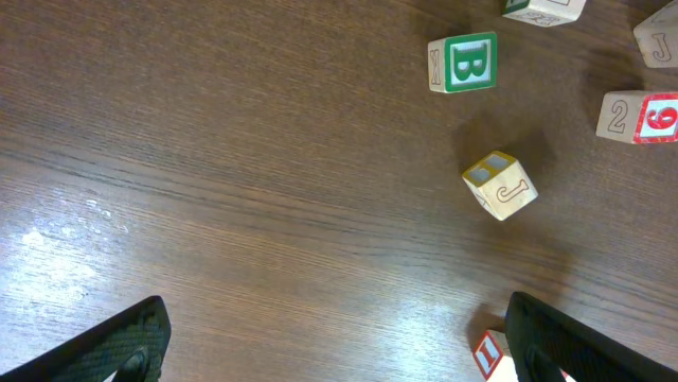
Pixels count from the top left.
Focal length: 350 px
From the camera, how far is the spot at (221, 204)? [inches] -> 10
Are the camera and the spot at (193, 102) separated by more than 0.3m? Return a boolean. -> false
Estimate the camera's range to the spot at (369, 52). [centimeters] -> 22
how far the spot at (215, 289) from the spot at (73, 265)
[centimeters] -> 11
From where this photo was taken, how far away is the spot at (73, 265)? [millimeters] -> 256
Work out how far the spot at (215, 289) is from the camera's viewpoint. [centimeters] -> 27
